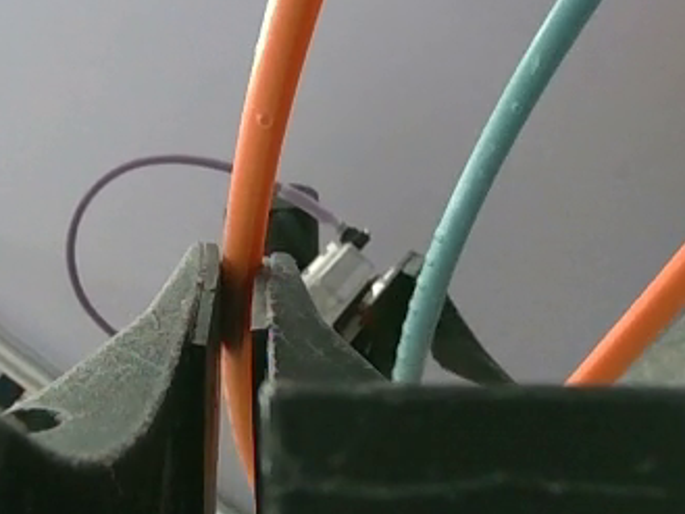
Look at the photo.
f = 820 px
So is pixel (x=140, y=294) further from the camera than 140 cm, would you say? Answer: no
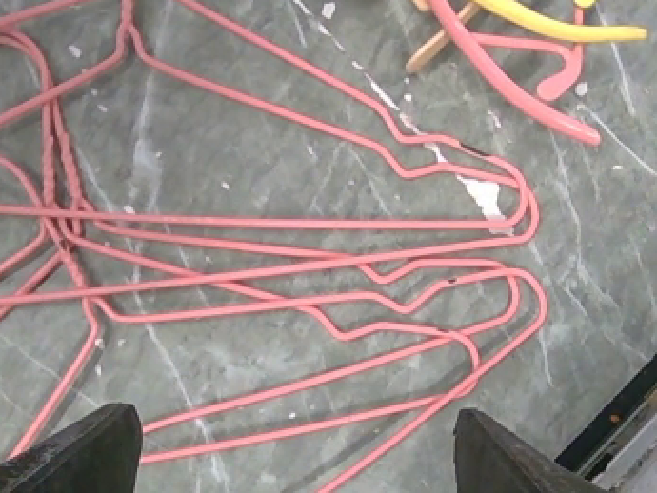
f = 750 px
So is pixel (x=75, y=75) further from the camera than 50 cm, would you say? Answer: no
